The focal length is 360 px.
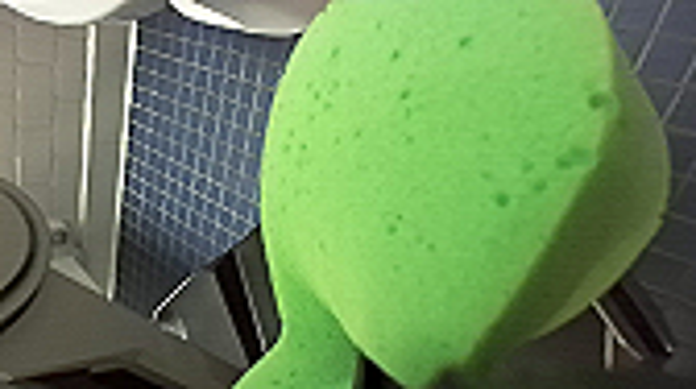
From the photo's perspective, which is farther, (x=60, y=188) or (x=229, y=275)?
(x=60, y=188)

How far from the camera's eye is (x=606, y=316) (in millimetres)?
277

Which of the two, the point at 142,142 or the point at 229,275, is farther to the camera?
the point at 142,142

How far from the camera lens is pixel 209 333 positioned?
55.0 centimetres

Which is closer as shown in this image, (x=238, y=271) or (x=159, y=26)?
(x=238, y=271)

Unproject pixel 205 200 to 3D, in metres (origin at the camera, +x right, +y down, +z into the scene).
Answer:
(-0.341, 0.008, 0.928)

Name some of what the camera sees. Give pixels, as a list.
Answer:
- bright green sponge (445, 180)

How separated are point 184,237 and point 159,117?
0.335m

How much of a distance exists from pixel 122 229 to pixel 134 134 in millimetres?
321

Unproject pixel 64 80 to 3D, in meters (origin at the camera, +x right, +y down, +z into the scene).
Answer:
(-0.695, -0.298, 0.912)

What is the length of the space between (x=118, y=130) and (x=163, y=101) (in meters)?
0.215

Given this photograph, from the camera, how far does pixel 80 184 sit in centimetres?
103.6

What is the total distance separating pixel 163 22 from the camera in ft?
2.998

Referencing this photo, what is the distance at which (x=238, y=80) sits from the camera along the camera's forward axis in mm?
809

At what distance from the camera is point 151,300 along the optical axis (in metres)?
1.128

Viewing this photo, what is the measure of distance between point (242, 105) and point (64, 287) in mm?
609

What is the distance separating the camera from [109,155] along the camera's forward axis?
106.9 centimetres

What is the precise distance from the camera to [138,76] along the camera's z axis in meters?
1.007
